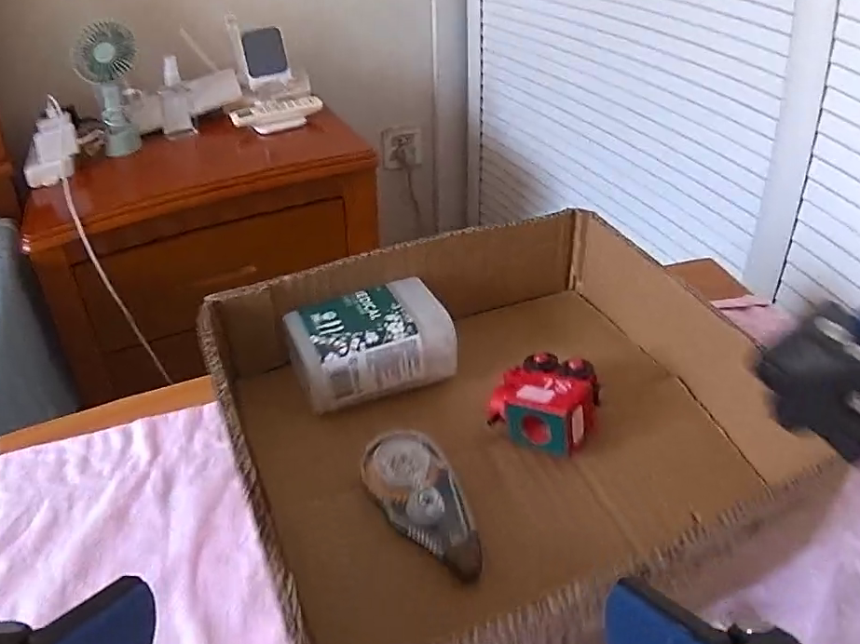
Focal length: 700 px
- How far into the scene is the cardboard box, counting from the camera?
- The camera is 0.230 meters from the cardboard box.
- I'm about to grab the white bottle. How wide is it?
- Approximately 0.089 meters.
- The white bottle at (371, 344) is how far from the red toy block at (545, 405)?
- Around 0.096 meters.
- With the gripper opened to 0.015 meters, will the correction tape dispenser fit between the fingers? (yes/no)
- No.
